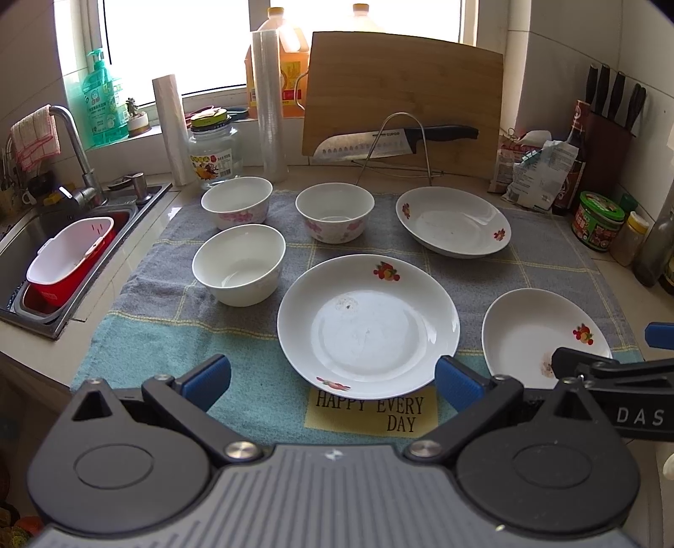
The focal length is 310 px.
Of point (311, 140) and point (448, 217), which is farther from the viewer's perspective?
point (311, 140)

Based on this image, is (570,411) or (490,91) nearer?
(570,411)

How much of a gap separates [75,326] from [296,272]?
1.096 feet

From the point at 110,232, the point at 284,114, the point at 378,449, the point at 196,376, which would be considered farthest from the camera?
the point at 284,114

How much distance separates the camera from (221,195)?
1.548ft

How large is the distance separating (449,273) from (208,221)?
377 mm

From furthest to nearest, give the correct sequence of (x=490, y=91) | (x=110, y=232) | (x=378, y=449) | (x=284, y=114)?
(x=284, y=114)
(x=110, y=232)
(x=490, y=91)
(x=378, y=449)

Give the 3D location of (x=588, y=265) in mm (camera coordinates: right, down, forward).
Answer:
(430, -30, 402)

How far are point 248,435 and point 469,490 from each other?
246mm

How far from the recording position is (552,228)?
476 mm

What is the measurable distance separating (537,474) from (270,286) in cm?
31.1

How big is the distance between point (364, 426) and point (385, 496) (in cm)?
22.7

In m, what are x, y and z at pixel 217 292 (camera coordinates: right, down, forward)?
(-0.121, 0.010, 0.314)

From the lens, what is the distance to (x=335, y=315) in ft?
1.109

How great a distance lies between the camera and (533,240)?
0.447m

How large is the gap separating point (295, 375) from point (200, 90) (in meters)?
0.738

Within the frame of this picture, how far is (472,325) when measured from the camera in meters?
0.332

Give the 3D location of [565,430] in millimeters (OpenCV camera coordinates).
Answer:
(56, 35, 54)

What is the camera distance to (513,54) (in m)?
0.450

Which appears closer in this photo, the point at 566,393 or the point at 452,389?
the point at 566,393

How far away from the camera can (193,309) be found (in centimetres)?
34.1

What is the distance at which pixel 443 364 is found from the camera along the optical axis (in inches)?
5.11

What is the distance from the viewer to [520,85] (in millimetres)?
458
